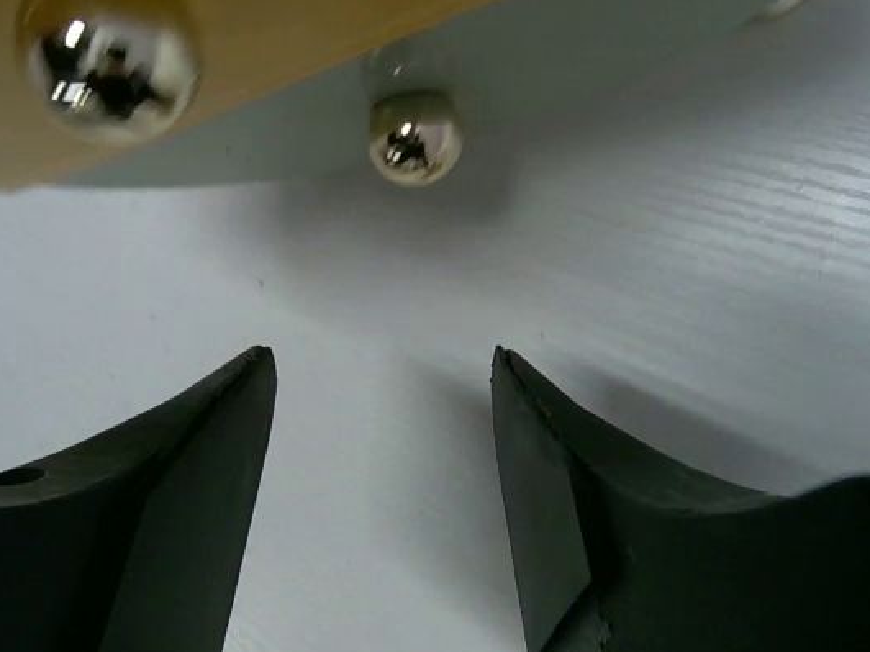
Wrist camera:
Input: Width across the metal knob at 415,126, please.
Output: approx. 22 millimeters
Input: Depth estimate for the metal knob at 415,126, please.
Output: approx. 147 millimeters
